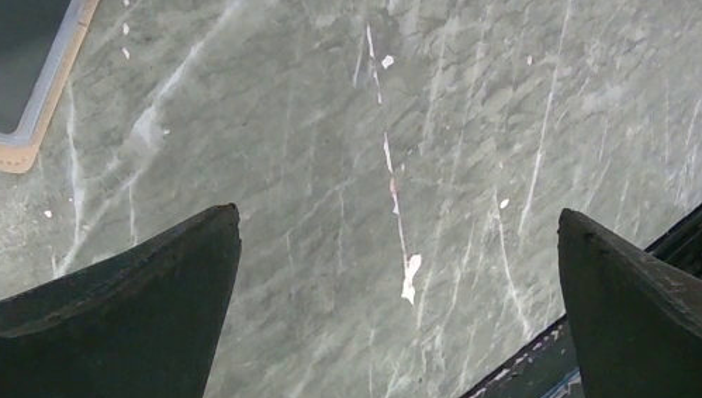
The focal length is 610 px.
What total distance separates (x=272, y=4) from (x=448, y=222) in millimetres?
174

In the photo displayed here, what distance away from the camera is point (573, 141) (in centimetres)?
41.9

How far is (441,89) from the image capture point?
0.333 metres

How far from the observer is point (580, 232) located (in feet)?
0.407

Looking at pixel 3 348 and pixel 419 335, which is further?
pixel 419 335

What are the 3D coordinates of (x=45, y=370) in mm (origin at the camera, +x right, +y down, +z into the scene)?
(-37, 21, 80)

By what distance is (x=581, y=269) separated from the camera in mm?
125

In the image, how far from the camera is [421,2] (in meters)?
0.306

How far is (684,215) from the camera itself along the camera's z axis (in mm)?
565

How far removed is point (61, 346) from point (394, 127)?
25.5 cm

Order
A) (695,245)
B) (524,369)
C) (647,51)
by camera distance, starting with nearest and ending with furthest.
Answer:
(647,51) < (524,369) < (695,245)

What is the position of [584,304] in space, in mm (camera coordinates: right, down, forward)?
(48, 22, 122)

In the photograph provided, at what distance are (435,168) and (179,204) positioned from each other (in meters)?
0.146

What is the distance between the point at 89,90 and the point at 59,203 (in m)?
0.045

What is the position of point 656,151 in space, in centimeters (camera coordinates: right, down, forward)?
(26.2, -4.0, 49.4)

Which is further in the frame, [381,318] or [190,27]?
[381,318]

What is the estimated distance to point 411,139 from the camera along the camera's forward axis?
333 mm

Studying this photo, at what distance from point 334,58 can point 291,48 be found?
2.3 centimetres

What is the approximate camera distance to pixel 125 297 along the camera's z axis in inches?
3.89

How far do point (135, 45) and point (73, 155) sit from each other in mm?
48

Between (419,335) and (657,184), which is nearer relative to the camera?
(419,335)

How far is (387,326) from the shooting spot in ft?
1.218

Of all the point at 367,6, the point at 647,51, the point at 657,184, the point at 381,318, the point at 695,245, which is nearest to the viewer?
the point at 367,6
